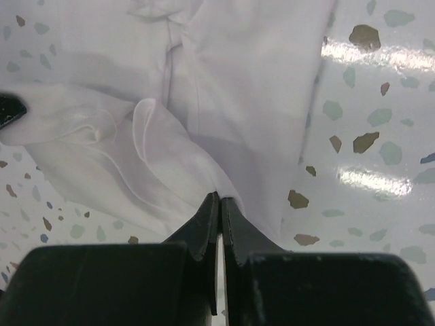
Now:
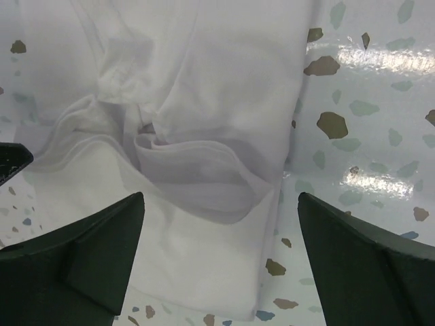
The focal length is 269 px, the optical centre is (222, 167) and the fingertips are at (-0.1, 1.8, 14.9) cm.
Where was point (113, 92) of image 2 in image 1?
[143, 2]
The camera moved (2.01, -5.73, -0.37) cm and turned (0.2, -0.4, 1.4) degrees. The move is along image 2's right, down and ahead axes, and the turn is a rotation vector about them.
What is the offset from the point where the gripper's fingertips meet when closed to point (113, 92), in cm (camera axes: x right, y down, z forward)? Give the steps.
Match in image 1: (143, 2)
Lens distortion: small
With the camera's turn undone = (143, 2) rotated by (-0.2, 0.4, -1.4) degrees = (141, 6)
Parallax in y = 6 - 92 = -86 px
Pixels from centre = 6 - 167 = -161 px
Depth = (focal length * move down - pixels from centre * move ahead) / parallax = (269 * (-5.73) - (-161) * (-0.37)) / (-86) = (-1541.37 - 59.57) / (-86) = -1600.94 / (-86) = 18.6 cm
Right of the camera ≈ -7.7 cm
Down from the camera ≈ -5.3 cm
From the fingertips = (right, down, depth) - fingertips = (-7.7, -5.3, 18.6) - (-0.1, 1.8, 14.9) = (-7.6, -7.1, 3.7) cm
Would the fingertips close on that exact spot? no
